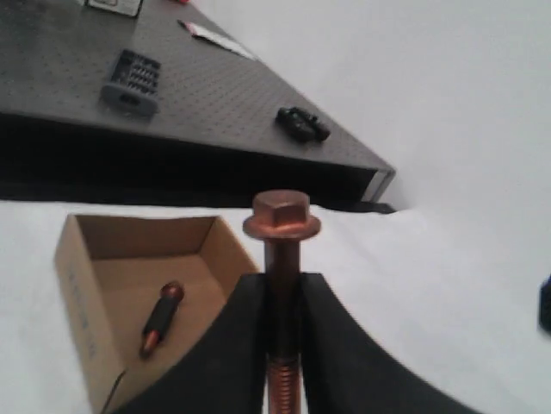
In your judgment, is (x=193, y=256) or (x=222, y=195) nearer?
(x=193, y=256)

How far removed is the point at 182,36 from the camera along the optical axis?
3.332 ft

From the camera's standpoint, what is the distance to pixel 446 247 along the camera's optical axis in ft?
2.56

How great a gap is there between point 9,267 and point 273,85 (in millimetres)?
777

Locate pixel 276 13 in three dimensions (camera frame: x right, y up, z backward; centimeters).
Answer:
(0.2, 48.4, -117.9)

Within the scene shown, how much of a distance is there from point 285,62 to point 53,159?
801 mm

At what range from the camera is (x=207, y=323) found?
0.38 metres

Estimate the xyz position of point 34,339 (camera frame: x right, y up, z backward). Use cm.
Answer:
(-16.7, -10.4, -29.6)

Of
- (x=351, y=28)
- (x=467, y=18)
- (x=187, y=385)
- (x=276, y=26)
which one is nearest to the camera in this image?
(x=187, y=385)

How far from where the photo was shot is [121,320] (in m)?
0.34

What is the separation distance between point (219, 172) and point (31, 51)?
0.28m

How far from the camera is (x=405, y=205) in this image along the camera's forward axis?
34.19 inches

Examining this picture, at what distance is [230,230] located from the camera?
42.3cm

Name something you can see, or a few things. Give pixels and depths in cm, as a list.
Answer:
- box (82, 285): 30.5 cm
- held bolt (281, 250): 10.4 cm

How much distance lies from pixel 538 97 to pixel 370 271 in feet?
1.32

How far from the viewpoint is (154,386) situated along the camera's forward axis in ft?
0.22

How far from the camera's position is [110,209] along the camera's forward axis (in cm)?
45.1

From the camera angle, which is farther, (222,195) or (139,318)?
(222,195)
